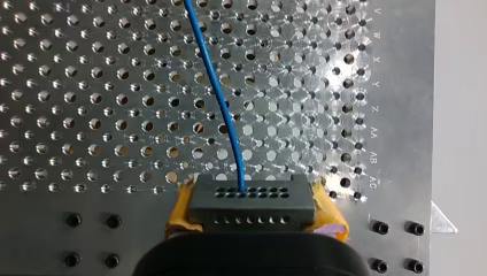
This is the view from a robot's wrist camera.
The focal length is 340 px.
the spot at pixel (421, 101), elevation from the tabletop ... 0 millimetres
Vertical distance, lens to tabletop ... 277 millimetres
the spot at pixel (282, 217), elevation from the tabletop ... 170 millimetres
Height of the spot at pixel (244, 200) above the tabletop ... 167 millimetres
